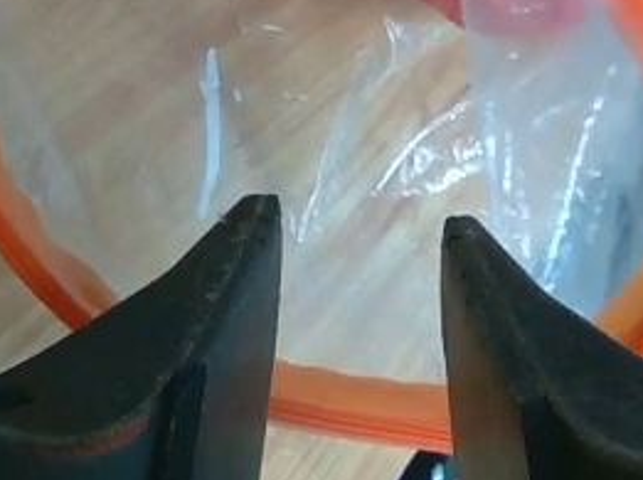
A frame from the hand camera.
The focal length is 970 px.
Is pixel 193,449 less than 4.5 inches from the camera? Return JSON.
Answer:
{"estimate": true}
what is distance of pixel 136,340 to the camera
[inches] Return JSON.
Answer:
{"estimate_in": 3.7}
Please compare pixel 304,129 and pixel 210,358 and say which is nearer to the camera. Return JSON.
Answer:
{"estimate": "pixel 210,358"}
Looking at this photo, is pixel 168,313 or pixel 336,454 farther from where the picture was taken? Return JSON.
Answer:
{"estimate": "pixel 336,454"}
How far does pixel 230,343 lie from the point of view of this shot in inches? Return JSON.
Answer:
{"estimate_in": 3.9}
